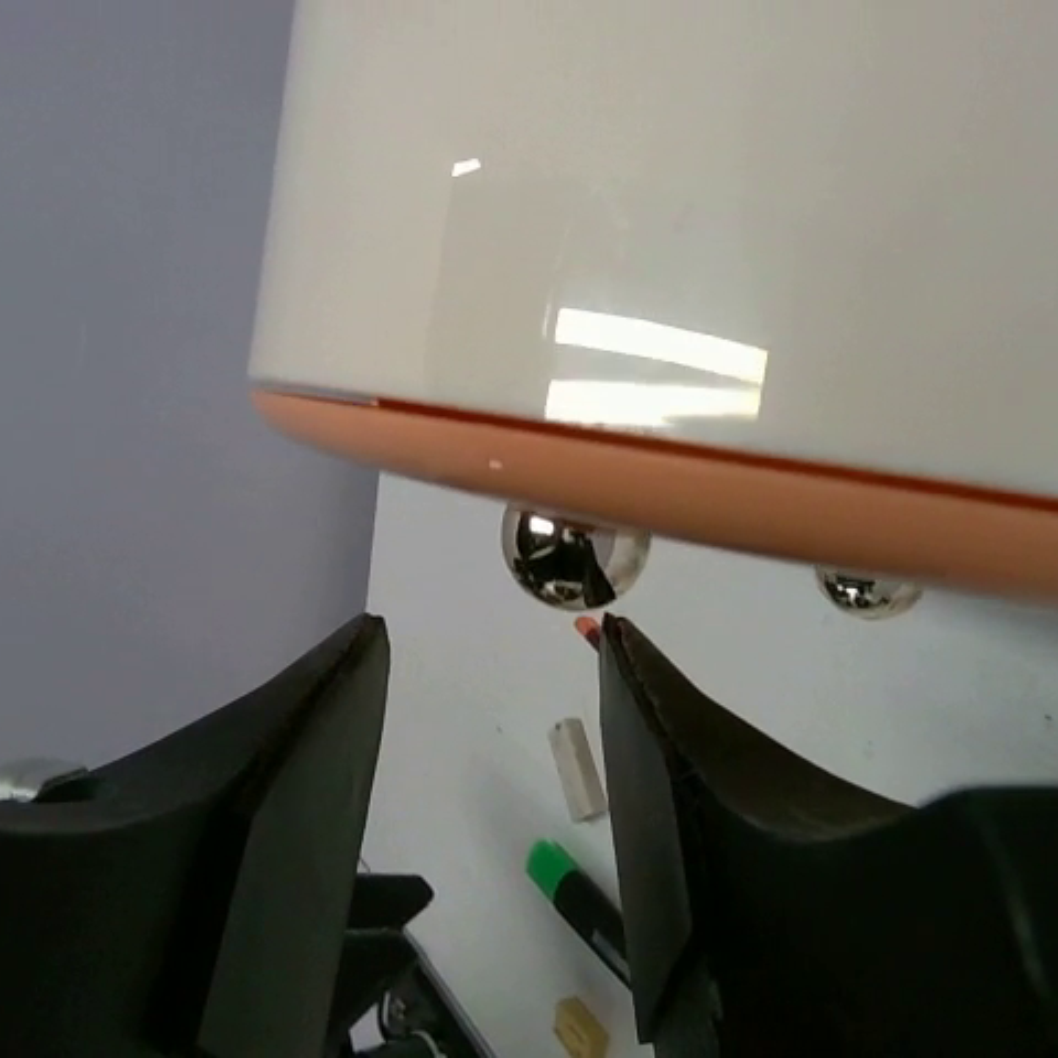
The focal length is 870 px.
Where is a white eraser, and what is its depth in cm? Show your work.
Location: (569, 748)
Opposite edges: (563, 719), (591, 819)
Apparent size = √((591 − 563)² + (819 − 719)²) = 104 px
Actual size ≈ 5.5 cm
Distance = focal length × actual size ÷ apparent size = 870 × 5.5 ÷ 104 = 46.0 cm
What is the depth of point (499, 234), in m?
0.072
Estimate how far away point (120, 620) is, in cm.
72.3
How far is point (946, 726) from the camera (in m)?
0.301
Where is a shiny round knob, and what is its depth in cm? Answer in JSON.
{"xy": [569, 563], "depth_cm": 12.7}
